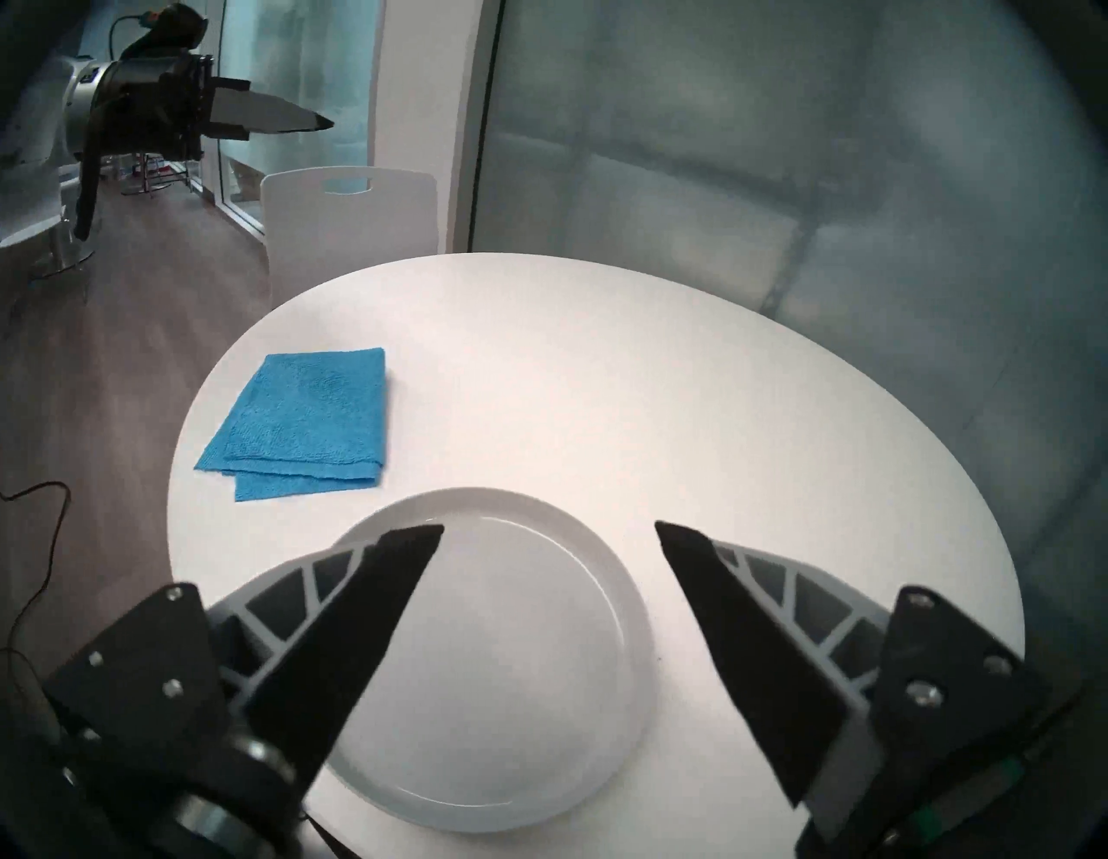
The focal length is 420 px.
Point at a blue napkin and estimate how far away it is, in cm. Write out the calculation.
Location: (301, 431)
Edges: (219, 429), (384, 420)
Apparent span = √((384 − 219)² + (429 − 420)²) = 165 px
True span ≈ 12.6 cm
Depth = focal length × true span ÷ apparent span = 420 × 12.6 ÷ 165 = 32.1 cm
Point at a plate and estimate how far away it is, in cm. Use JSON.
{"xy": [505, 702], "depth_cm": 20.0}
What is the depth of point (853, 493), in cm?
39.3
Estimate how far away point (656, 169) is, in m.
0.90
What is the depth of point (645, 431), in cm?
41.0
